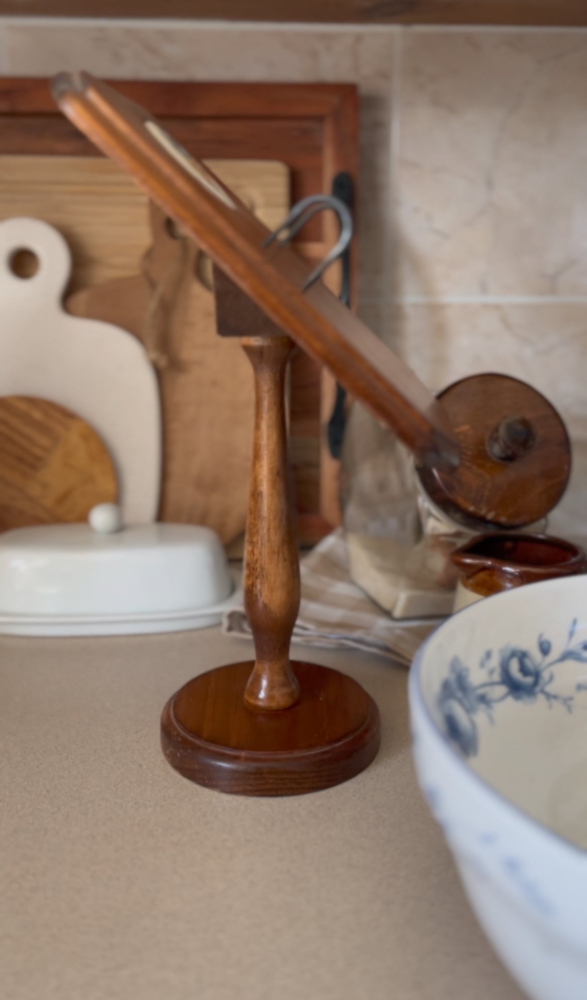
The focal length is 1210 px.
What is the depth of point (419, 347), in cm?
111.9
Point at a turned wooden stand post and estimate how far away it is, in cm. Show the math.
Pixel: (269, 690)
Opposite edges: (217, 270), (273, 794)
Apparent size = sqrt((273 - 217)**2 + (794 - 270)**2) = 527 px
Physical size ~ 33.1 cm
Distance from the camera = focal length * physical size / apparent size = 1210 * 33.1 / 527 = 76.0 cm
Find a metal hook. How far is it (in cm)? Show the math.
Pixel: (308, 214)
Opposite edges: (302, 290), (325, 194)
Apparent size = sqrt((325 - 302)**2 + (290 - 194)**2) = 99 px
Physical size ~ 5.3 cm
Distance from the camera = focal length * physical size / apparent size = 1210 * 5.3 / 99 = 64.8 cm
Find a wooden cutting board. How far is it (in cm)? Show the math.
Pixel: (193, 359)
Opposite edges: (199, 521), (217, 164)
Apparent size = sqrt((217 - 199)**2 + (521 - 164)**2) = 357 px
Physical size ~ 31.7 cm
Distance from the camera = focal length * physical size / apparent size = 1210 * 31.7 / 357 = 107.4 cm
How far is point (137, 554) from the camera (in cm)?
95.0
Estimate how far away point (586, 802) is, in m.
0.673
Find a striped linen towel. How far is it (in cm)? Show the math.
Pixel: (340, 610)
Opposite edges: (232, 608), (424, 638)
Apparent size = sqrt((424 - 232)**2 + (638 - 608)**2) = 194 px
Physical size ~ 15.4 cm
Distance from the camera = focal length * physical size / apparent size = 1210 * 15.4 / 194 = 96.1 cm
